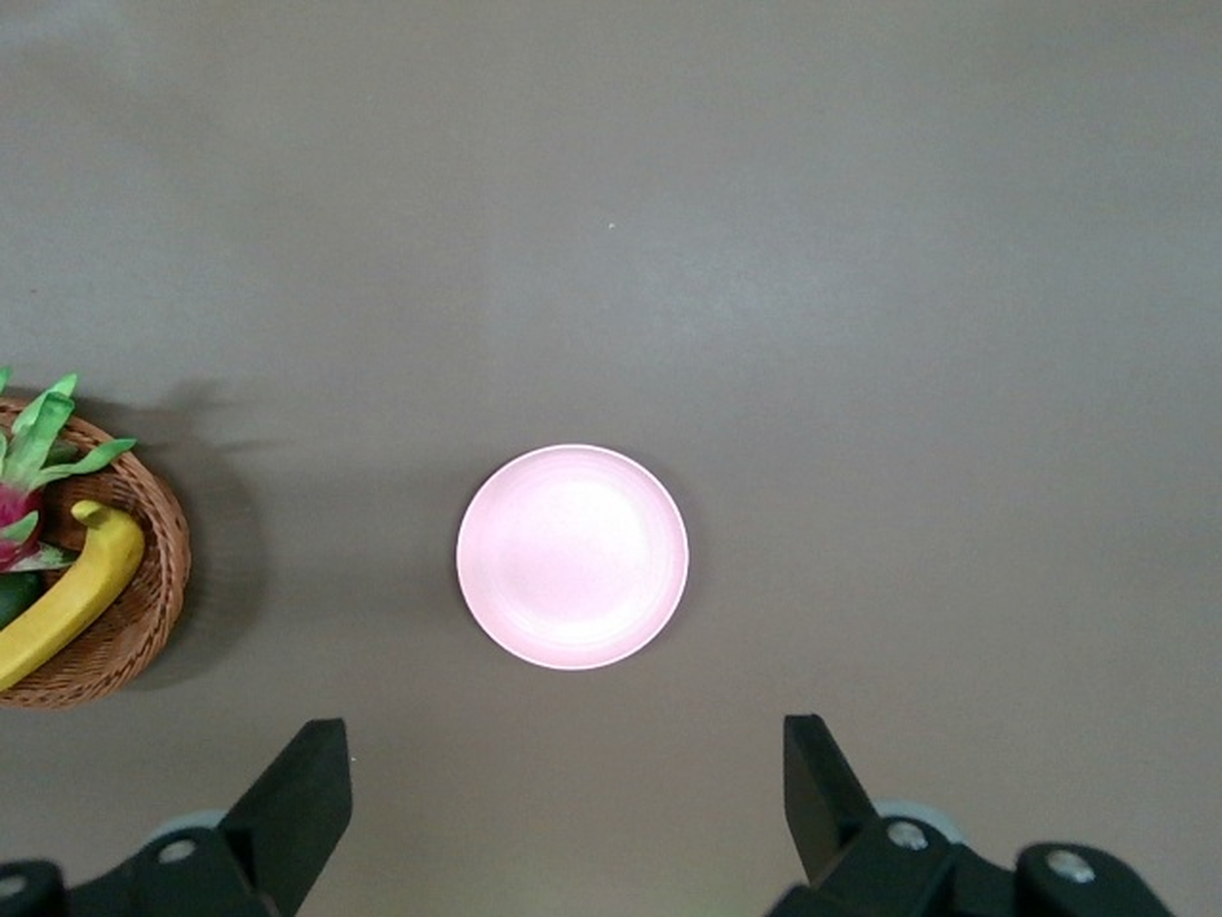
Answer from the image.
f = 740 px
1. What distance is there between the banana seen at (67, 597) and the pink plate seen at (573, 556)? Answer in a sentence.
The distance of the banana seen at (67, 597) from the pink plate seen at (573, 556) is about 40.7 centimeters.
